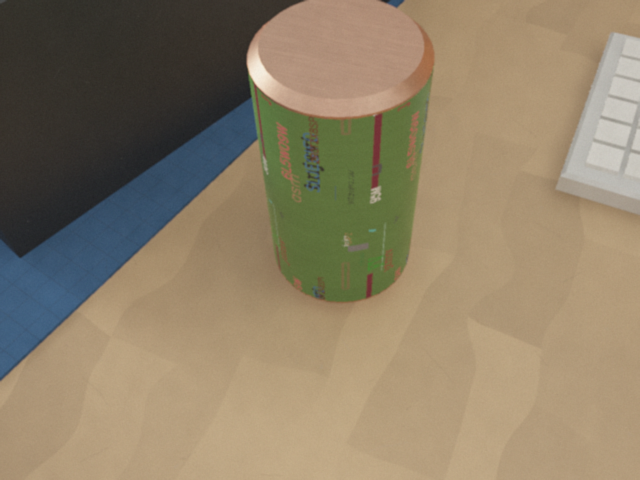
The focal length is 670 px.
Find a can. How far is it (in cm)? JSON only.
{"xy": [341, 141], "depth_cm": 22.5}
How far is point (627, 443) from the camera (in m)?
0.268
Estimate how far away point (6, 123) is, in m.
0.283
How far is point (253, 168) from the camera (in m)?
0.366
